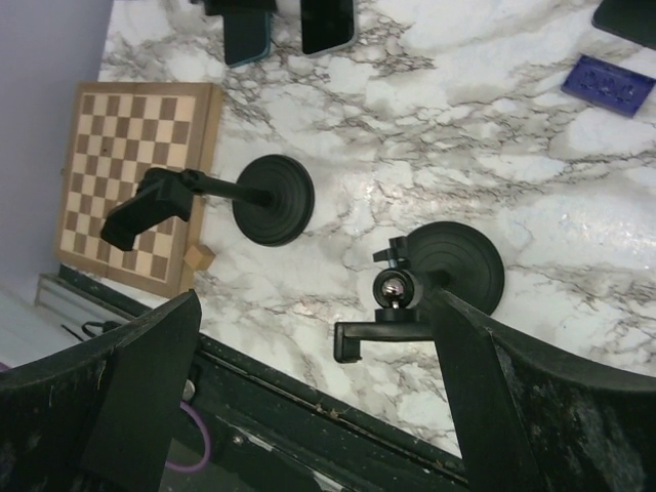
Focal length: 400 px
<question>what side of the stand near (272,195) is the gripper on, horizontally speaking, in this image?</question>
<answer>right</answer>
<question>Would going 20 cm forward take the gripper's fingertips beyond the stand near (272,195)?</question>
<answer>no</answer>
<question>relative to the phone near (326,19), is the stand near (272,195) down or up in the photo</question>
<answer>down</answer>
